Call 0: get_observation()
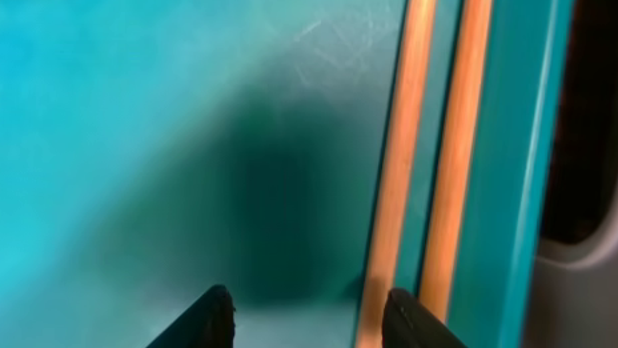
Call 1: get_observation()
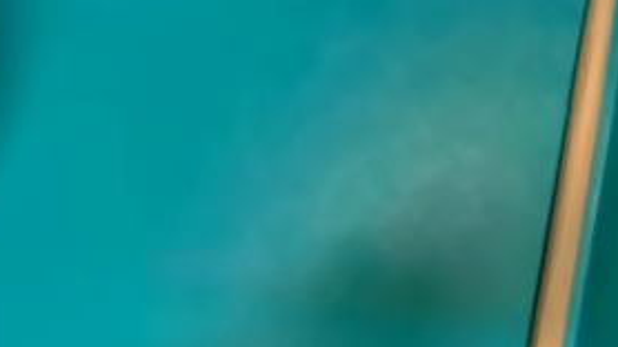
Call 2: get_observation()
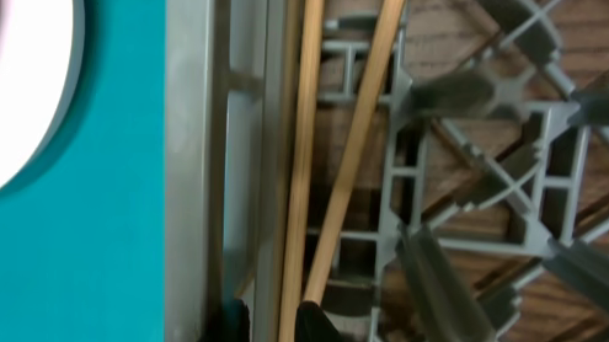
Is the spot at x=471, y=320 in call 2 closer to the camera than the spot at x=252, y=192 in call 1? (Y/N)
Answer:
Y.
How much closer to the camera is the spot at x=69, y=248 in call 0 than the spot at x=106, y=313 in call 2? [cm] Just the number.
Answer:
7.9
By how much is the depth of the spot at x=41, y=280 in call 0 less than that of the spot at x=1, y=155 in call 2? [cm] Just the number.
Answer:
6.1
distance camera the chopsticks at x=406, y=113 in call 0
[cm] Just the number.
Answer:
11.0
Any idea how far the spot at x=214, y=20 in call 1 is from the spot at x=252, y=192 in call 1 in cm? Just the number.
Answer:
4.6
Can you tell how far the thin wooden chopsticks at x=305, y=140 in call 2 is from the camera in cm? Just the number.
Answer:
15.0
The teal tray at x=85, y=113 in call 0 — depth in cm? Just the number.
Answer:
11.1
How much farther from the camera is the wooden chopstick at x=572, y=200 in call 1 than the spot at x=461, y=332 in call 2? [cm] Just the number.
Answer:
8.5
